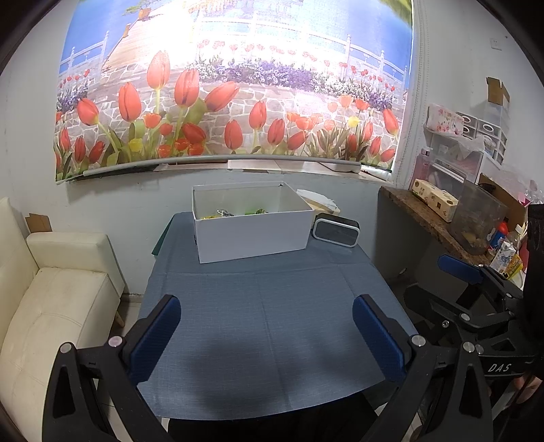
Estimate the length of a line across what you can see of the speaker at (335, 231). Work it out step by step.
Real span ≈ 8.2 cm
Endpoints: (332, 243), (339, 216)
Apparent span = sqrt((339 - 332)^2 + (243 - 216)^2) = 28 px
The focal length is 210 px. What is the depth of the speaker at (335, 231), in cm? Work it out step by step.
Depth = focal length * real span / apparent span = 210 * 8.2 / 28 = 61.5 cm
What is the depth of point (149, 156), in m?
0.577
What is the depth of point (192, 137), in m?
0.592
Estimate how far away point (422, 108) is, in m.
0.629
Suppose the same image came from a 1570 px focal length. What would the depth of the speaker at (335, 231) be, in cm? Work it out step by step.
Depth = focal length * real span / apparent span = 1570 * 8.2 / 28 = 459.8 cm
